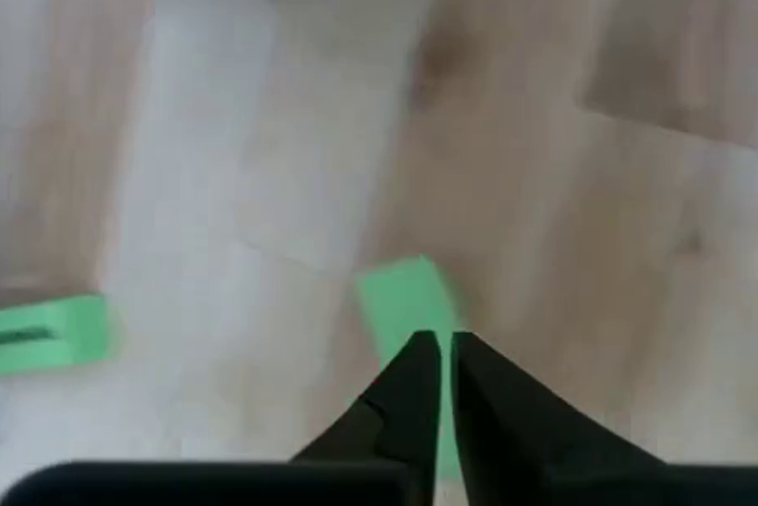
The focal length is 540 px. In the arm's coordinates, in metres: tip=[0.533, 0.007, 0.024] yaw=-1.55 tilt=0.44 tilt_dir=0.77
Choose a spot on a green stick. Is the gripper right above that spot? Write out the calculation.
Green stick: pixel (410, 303)
Going straight down, the gripper lands at: (469, 329)
Error right in the picture ≈ -0.015 m
Error up in the picture ≈ 0.006 m
Picture right, in the arm's axes = (cos(yaw), sin(yaw)) = (cos(-1.55), sin(-1.55)) = (0.021, -1.000)
Picture up, in the arm's axes = (-sin(yaw), cos(yaw)) = (1.000, 0.021)
Move = error right * picture right + error up * picture up = -0.015 * (0.021, -1.000) + 0.006 * (1.000, 0.021) = (0.006, 0.015) m
Target = tip + move = (0.533, 0.007) + (0.006, 0.015) = (0.539, 0.022) m
Length of the move = sqrt(0.006^2 + 0.015^2) = 0.016 m
Lined up (within 0.02 m)? 0.016 < 0.02, so yes
